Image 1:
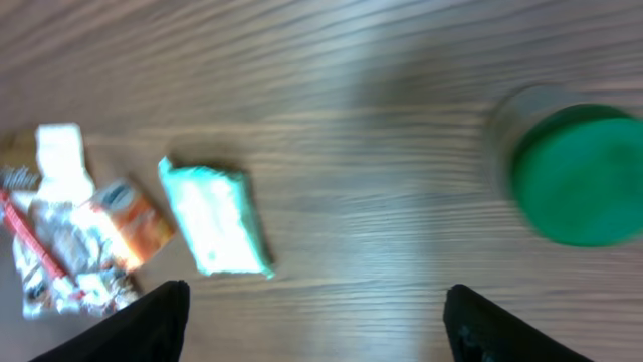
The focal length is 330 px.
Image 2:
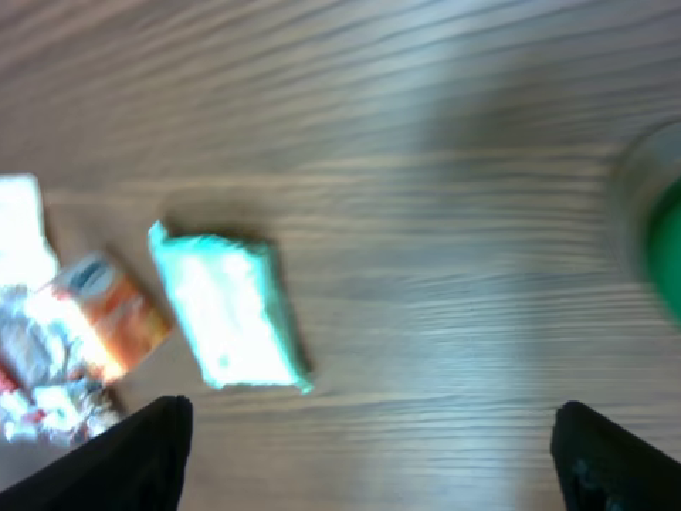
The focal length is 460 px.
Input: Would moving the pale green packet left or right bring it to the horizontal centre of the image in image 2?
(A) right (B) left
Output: A
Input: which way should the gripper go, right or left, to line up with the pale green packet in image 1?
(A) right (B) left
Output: B
